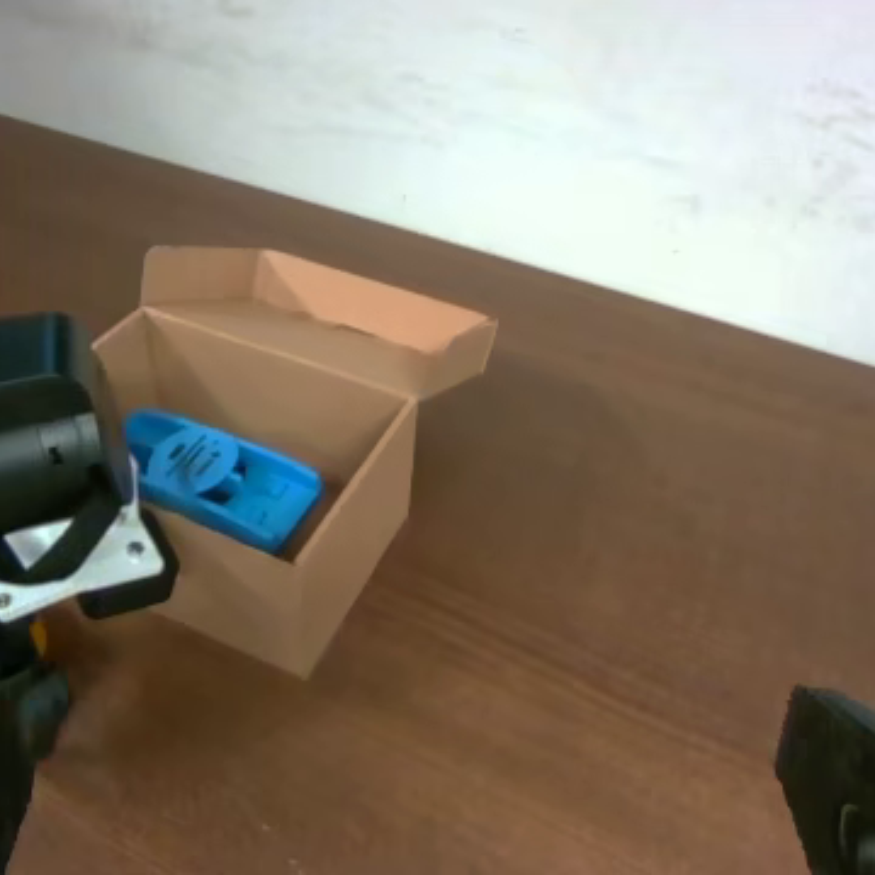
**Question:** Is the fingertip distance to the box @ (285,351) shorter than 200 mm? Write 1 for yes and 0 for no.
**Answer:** 0

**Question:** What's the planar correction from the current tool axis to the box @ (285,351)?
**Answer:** left by 79 mm, down by 82 mm

